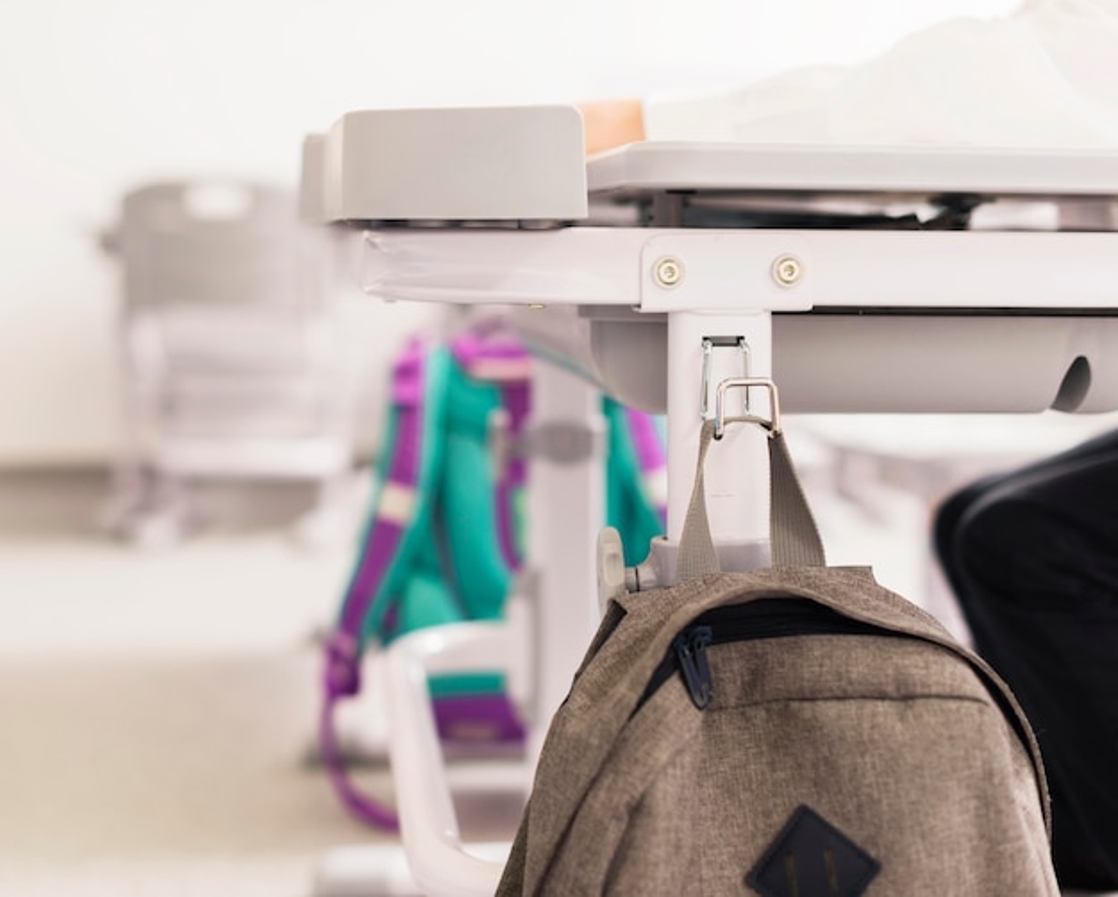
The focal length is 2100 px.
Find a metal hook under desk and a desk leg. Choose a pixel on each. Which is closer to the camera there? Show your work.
Metal hook under desk: pixel (708, 363), depth: about 129.3 cm
Desk leg: pixel (563, 536), depth: about 191.4 cm
Depths: 129.3 < 191.4
Closer: metal hook under desk
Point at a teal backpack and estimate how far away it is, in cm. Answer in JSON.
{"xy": [459, 529], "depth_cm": 226.5}
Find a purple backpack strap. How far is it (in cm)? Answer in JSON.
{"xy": [372, 578], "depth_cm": 225.8}
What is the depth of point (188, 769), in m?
2.264
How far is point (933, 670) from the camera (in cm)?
122.6
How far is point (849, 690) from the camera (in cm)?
122.3
